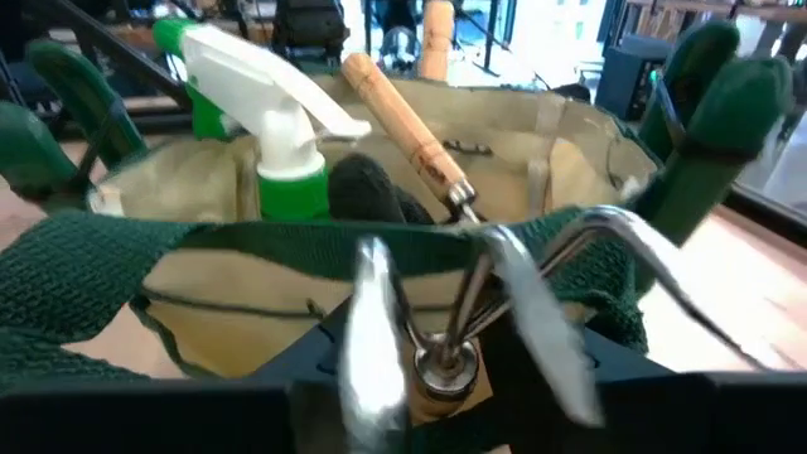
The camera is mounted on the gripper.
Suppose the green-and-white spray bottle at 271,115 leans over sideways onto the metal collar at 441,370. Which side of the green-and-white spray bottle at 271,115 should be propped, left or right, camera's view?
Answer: right
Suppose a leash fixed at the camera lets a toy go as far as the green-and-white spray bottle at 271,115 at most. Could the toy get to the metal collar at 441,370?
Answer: yes
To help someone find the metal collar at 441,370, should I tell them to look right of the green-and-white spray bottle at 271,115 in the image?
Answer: yes
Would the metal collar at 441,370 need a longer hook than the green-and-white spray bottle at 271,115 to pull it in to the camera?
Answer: no
